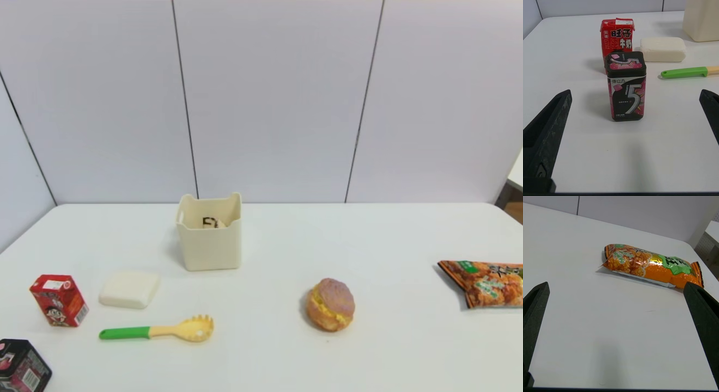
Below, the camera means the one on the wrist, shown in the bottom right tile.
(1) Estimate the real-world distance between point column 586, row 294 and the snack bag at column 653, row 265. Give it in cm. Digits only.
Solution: 14.2
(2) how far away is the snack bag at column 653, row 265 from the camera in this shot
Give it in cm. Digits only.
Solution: 34.5
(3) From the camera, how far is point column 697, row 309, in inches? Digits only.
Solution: 4.2
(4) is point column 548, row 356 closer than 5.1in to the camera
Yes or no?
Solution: no
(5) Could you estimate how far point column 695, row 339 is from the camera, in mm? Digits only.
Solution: 279
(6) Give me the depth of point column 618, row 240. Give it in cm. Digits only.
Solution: 50.5
